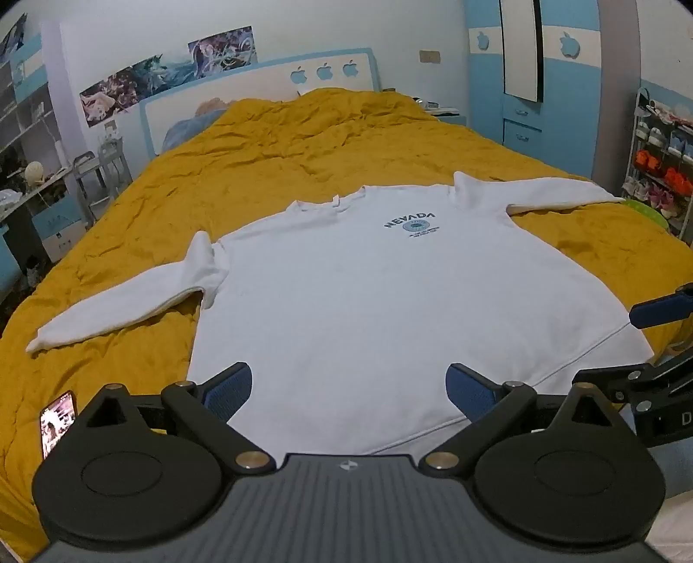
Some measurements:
Question: Please report the distance between the lens and the point at x=374, y=137. Measure in cm. A rough figure will do. Just the number.
Answer: 112

Question: Say how far the point at x=374, y=137 is from the point at x=233, y=263. Measure in cm. A rough figure will do. Just the number.
Answer: 91

Question: Report the depth value at the point at x=270, y=172. Measure in cm. A rough figure will do. Just the number.
Answer: 95

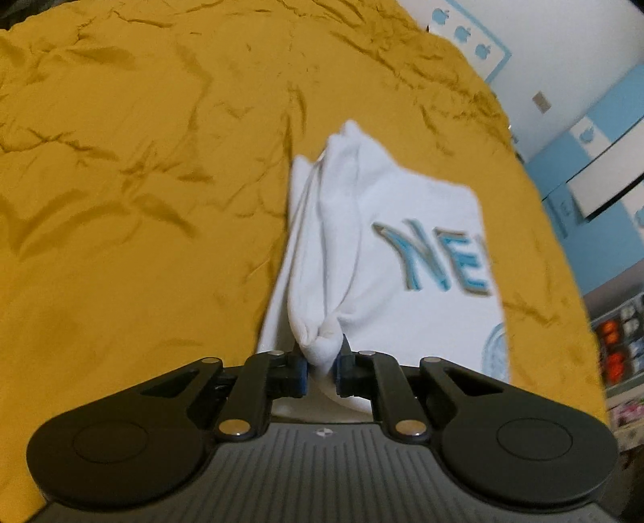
Question: Please report the distance between the lens and the point at x=362, y=93. Measure in cm. A rough figure will do. Just the number.
Answer: 49

Question: Say how far the point at x=578, y=268 is from the point at x=362, y=93. Measure in cm. A rough figure will do. Just the number.
Answer: 171

Question: Report the depth value at the point at x=347, y=95. Measure in cm. A rough figure will do. Just the number.
Answer: 45

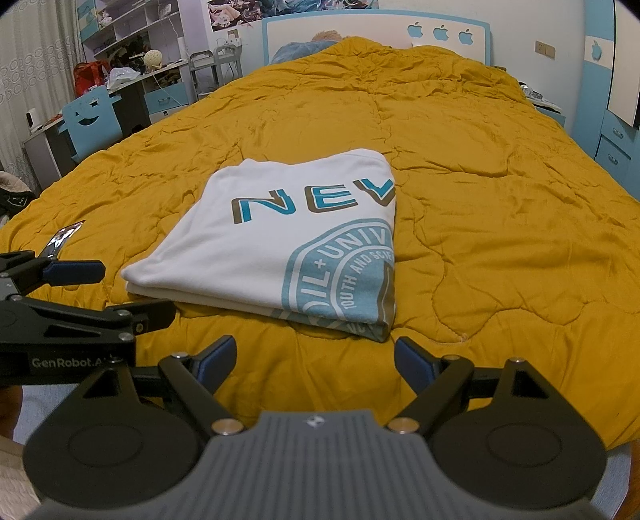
Question: Please report the distance between the lens and the point at x=187, y=73. Measure in cm. A rough figure will do. Just the number.
Answer: 170

Question: Say how far the point at x=434, y=351 is from the point at x=259, y=449. Measure in cm. A rough figure will do. Just the number.
Answer: 18

Question: Report the depth value at the point at x=270, y=29. Measure in cm. A rough figure will do. Just the number.
Answer: 170

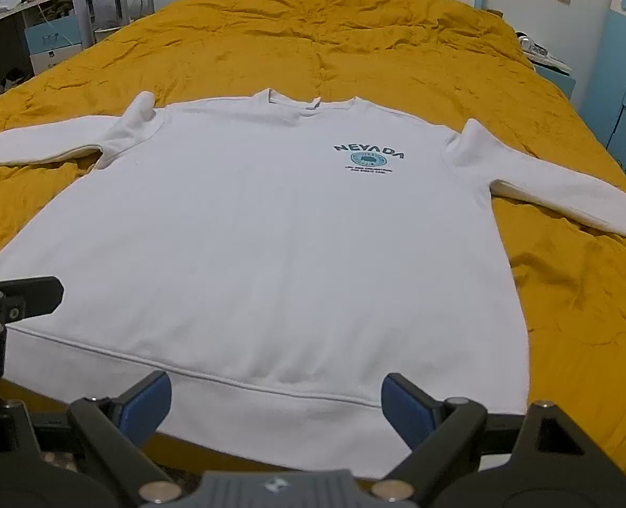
Question: Please report the distance between the lens and the point at x=335, y=400. Measure in cm. A rough figure will do. Just the number.
Answer: 27

Question: Say how far the point at x=243, y=437 is from the point at x=335, y=400. Measure in cm. A rough figure will do. Just the number.
Answer: 7

Question: Report the depth value at the point at x=450, y=161. Measure in cm. A rough figure will do. Just the number.
Answer: 56

